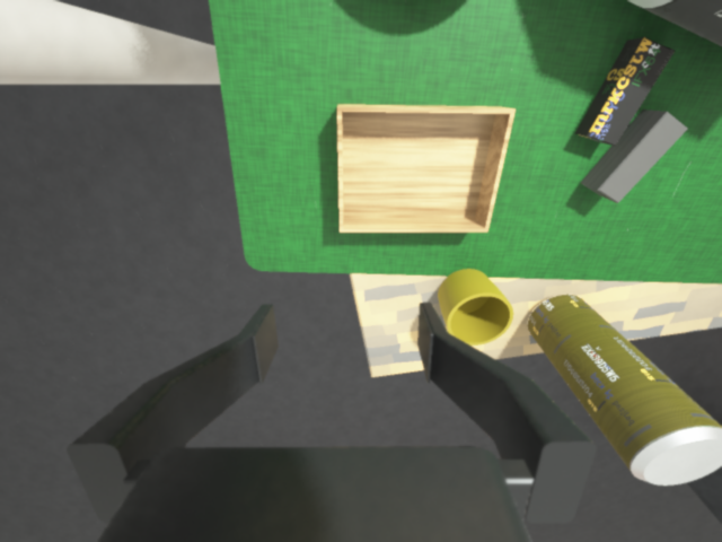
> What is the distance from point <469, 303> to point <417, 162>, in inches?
5.1
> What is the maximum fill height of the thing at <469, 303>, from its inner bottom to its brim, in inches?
1.4
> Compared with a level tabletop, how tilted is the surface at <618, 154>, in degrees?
90
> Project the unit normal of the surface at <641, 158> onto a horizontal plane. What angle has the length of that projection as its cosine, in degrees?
90
